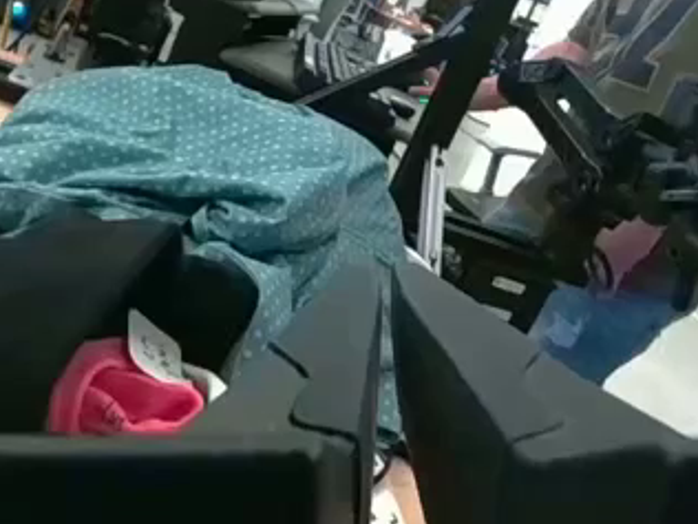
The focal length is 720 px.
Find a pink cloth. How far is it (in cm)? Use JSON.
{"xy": [109, 399], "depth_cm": 28.3}
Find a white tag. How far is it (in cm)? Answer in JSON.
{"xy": [153, 346], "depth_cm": 30.1}
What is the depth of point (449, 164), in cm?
81.3
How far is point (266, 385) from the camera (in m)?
0.067
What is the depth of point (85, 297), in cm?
30.0
